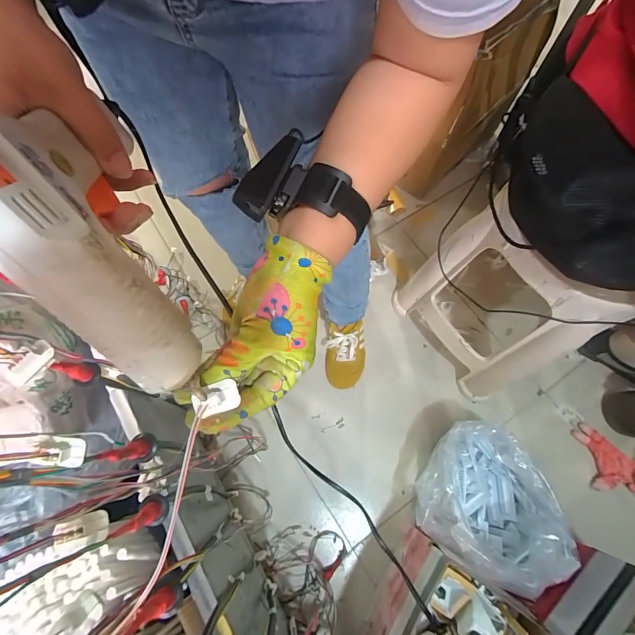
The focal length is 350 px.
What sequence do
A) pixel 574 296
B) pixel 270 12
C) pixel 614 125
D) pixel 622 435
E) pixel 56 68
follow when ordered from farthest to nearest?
1. pixel 622 435
2. pixel 574 296
3. pixel 614 125
4. pixel 270 12
5. pixel 56 68

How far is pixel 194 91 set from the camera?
0.409 metres

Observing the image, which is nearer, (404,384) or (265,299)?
(265,299)

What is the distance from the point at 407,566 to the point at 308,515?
0.224 metres

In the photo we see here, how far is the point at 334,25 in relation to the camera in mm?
358

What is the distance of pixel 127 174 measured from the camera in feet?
0.722

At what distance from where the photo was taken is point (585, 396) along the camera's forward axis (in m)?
0.945

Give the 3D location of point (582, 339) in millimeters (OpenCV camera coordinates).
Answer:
(422, 35, 554)

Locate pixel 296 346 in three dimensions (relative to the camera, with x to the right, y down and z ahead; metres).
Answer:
(-0.015, 0.020, 0.249)

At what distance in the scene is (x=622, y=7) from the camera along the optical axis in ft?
1.246

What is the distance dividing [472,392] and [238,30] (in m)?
0.841

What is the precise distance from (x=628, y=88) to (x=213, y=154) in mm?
498

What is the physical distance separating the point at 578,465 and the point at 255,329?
3.263 feet

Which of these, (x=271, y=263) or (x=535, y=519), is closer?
(x=271, y=263)

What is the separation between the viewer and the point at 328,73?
1.235 feet

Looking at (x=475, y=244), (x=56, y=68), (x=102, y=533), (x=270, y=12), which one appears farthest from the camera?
(x=475, y=244)

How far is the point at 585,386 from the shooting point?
95.3 centimetres

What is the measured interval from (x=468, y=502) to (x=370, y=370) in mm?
344

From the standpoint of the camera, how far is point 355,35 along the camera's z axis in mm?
369

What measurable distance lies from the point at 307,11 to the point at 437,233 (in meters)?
0.753

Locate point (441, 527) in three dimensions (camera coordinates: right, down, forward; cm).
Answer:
(23.3, 39.5, 65.3)

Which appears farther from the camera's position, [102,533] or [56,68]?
[102,533]

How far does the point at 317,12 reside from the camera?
0.348 m
